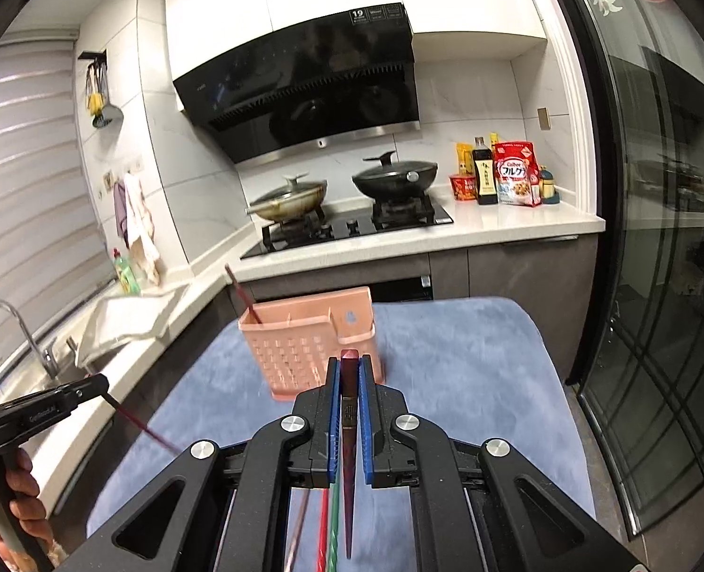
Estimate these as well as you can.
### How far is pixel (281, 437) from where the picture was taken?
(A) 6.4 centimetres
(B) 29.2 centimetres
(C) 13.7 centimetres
A

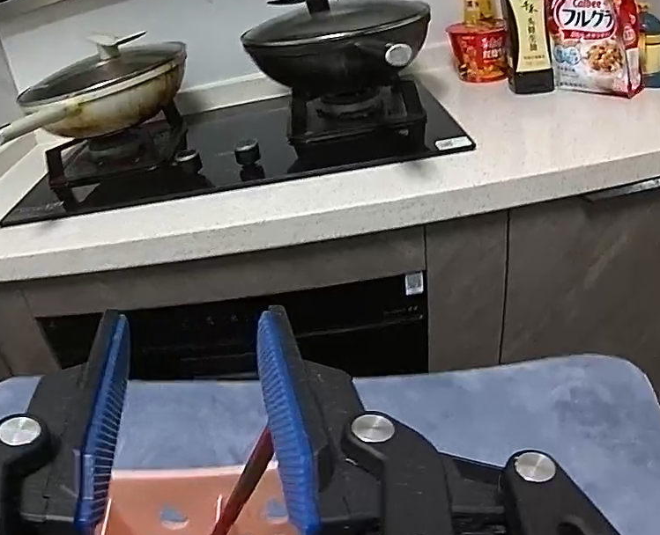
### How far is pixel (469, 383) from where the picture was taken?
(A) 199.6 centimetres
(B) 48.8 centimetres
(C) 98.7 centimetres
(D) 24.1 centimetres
B

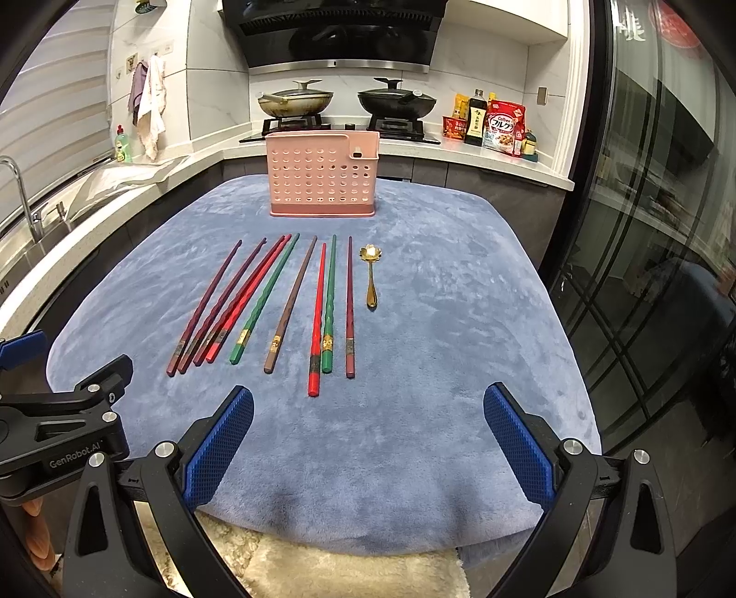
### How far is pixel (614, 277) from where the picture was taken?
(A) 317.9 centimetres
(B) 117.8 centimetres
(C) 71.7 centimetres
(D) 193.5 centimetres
C

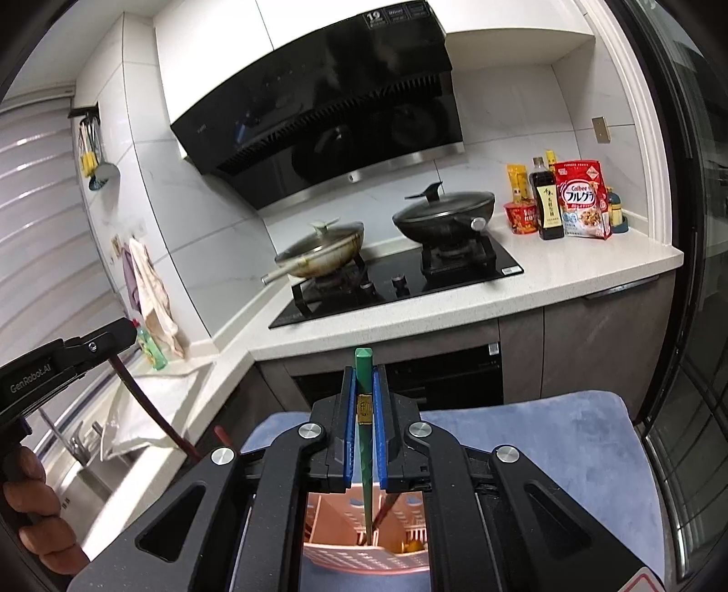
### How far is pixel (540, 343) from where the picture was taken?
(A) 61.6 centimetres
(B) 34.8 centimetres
A

